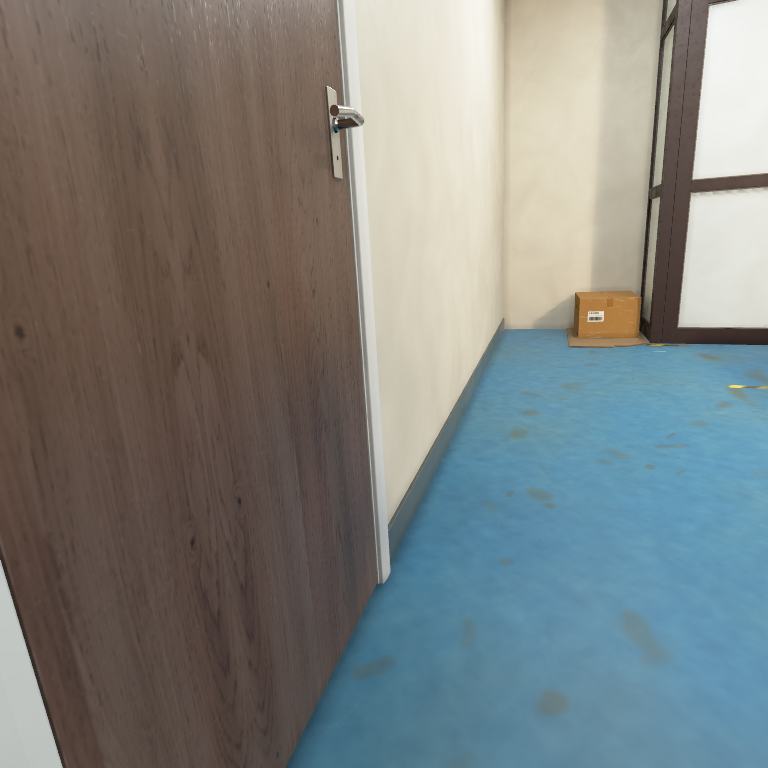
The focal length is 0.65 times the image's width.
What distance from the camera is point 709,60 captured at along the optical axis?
311.4 cm

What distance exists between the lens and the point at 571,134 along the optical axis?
3947mm

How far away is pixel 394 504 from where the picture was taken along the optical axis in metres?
1.40

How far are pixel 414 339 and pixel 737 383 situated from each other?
2.04 metres

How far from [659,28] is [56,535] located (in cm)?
468.8

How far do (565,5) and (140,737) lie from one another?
4.75 metres

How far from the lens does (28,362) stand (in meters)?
0.40

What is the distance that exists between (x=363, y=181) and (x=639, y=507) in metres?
1.23

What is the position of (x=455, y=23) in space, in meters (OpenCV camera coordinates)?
(0.284, -1.430, 2.030)

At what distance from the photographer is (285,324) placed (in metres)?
0.78

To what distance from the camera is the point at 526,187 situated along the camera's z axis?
163.14 inches

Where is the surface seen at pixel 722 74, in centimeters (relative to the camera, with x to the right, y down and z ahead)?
(205.7, -188.1, 311.0)

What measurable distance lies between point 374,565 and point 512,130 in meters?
3.88

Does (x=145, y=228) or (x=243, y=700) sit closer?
(x=145, y=228)

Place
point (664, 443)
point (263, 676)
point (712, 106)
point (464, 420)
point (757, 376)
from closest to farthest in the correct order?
point (263, 676) → point (664, 443) → point (464, 420) → point (757, 376) → point (712, 106)

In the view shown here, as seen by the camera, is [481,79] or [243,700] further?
[481,79]

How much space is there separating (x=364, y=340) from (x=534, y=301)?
11.743 ft

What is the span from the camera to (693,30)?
3087 millimetres

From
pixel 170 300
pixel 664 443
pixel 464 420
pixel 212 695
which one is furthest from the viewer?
pixel 464 420

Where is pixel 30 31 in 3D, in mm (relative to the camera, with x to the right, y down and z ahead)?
(-270, -270, 391)

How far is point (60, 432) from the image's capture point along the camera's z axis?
425 millimetres

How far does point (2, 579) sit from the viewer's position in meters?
0.37

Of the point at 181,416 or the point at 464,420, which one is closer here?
the point at 181,416
